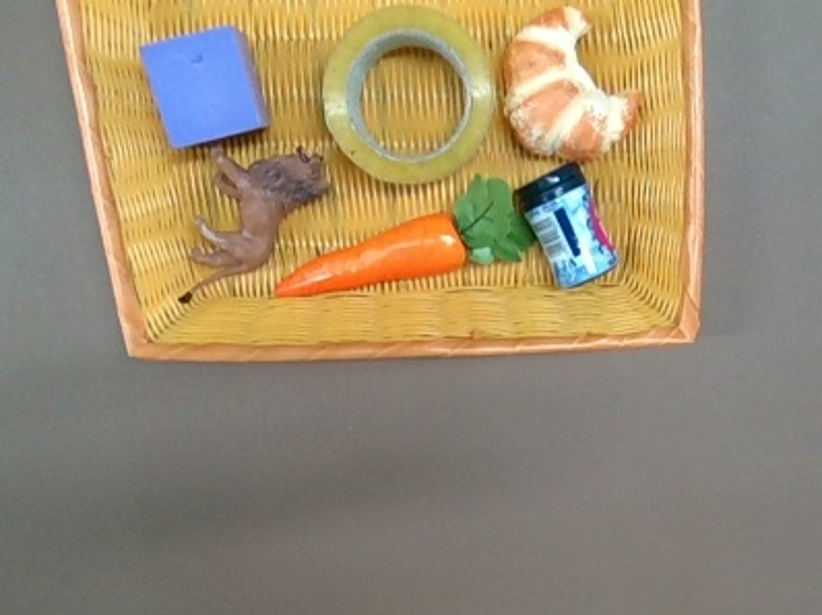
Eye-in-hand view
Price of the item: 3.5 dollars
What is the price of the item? The item costs 3.5 dollars.
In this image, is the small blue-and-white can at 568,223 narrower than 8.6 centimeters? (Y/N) Y
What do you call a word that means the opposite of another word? An antonym
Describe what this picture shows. A yellow woven basket with an orange rim sits on a grey surface, holding a purple block, a roll of tape, a croissant, a lion figurine, a carrot and a small container with a black lid.
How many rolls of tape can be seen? There is one roll of tape.
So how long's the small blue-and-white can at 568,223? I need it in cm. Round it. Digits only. 8
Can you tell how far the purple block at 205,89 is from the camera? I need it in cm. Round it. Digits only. 50
